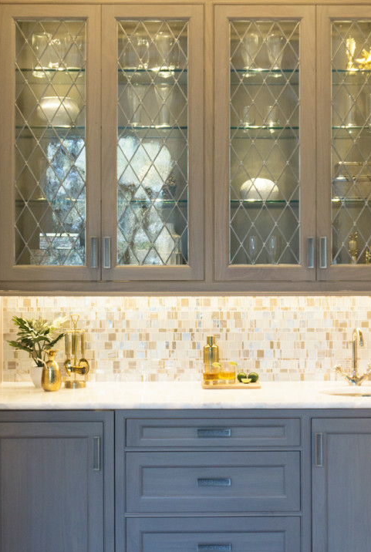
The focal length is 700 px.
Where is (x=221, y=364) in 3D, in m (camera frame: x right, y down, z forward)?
(0.17, 0.41, 3.21)

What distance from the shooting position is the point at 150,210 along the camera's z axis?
290 centimetres

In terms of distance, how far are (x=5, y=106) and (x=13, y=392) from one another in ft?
3.92

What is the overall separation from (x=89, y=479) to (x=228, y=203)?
4.06 feet

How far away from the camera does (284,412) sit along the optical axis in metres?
2.73

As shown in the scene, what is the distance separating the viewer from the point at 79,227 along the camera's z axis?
2913mm

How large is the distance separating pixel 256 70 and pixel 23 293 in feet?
4.41

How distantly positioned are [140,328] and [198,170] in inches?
31.7

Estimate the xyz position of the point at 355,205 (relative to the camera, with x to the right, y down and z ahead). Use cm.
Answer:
(72, -30, 290)

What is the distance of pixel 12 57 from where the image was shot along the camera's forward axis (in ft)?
9.46

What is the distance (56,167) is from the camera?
9.53ft

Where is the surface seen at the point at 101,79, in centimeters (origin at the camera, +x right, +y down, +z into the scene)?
(-35, -81, 288)

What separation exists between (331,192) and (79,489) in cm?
157

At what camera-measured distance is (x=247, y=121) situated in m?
2.89

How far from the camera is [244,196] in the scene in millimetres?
2895

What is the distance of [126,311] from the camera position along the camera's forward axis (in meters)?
3.23

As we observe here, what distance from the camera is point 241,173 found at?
114 inches

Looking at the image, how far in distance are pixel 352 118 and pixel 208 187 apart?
671mm
